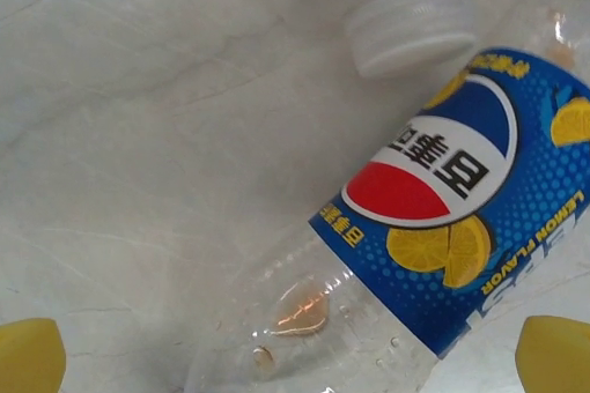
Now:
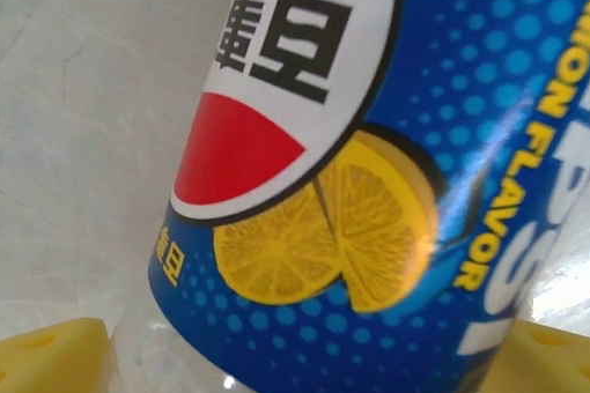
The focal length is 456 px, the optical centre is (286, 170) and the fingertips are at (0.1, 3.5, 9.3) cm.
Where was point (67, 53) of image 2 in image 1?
[272, 107]
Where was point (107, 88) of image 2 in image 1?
[288, 137]
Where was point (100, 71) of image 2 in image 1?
[288, 125]
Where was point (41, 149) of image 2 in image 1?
[223, 154]
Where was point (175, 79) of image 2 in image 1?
[333, 149]
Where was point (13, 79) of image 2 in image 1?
[228, 105]
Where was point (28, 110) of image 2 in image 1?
[228, 128]
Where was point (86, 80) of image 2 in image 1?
[276, 127]
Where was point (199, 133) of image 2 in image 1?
[383, 182]
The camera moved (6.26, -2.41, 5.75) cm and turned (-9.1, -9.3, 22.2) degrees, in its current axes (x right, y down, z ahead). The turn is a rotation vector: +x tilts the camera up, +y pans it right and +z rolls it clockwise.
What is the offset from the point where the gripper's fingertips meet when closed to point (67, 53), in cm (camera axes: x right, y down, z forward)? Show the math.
Same point in image 1: (272, 107)
Lens distortion: small
Without the rotation = (272, 107) rotated by (9.1, 9.3, -22.2) degrees = (307, 28)
Disparity in x = 307 - 67 = 240 px
Pixels from centre = 307 - 286 = 21 px
Depth = (focal length * move right - pixels from centre * move ahead) / disparity = (456 * 6.26 - 21 * 5.75) / 240 = (2854.56 - 120.75) / 240 = 2733.81 / 240 = 11.4 cm
Right of the camera = (x - centre x) * depth / focal length = (67 - 286) * 11.4 / 456 = -5.5 cm
Down from the camera = (y - centre y) * depth / focal length = (53 - 170) * 11.4 / 456 = -2.9 cm
Offset = (right, down, depth) - fingertips = (-5.5, -2.9, 11.4) - (0.1, 3.5, 9.3) = (-5.6, -6.4, 2.1) cm
Is that point where the fingertips would close? no
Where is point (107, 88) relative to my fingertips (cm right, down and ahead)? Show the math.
Same point in image 1: (288, 137)
Lens distortion: small
Without the rotation = (288, 137) rotated by (9.1, 9.3, -22.2) degrees = (335, 51)
Disparity in x = 335 - 107 = 228 px
Pixels from centre = 335 - 286 = 49 px
Depth = (focal length * move right - pixels from centre * move ahead) / disparity = (456 * 6.26 - 49 * 5.75) / 228 = (2854.56 - 281.75) / 228 = 2572.81 / 228 = 11.3 cm
Right of the camera = (x - centre x) * depth / focal length = (107 - 286) * 11.3 / 456 = -4.4 cm
Down from the camera = (y - centre y) * depth / focal length = (88 - 170) * 11.3 / 456 = -2.0 cm
Offset = (right, down, depth) - fingertips = (-4.4, -2.0, 11.3) - (0.1, 3.5, 9.3) = (-4.5, -5.5, 2.0) cm
Is that point where the fingertips would close? no
